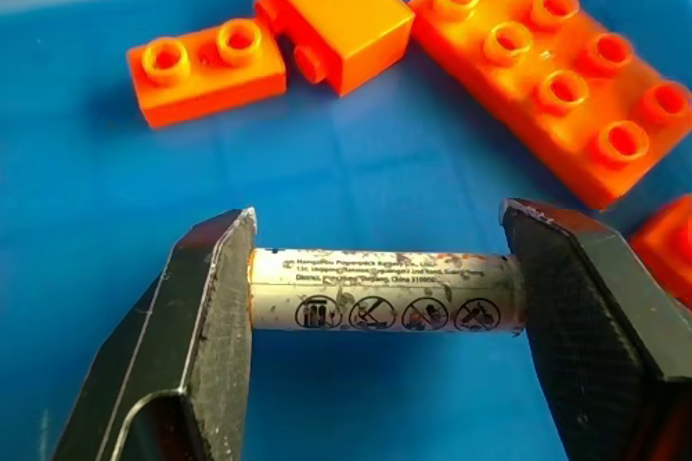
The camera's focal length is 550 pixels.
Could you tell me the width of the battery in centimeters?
~1.3 cm.
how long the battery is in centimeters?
~4.6 cm.
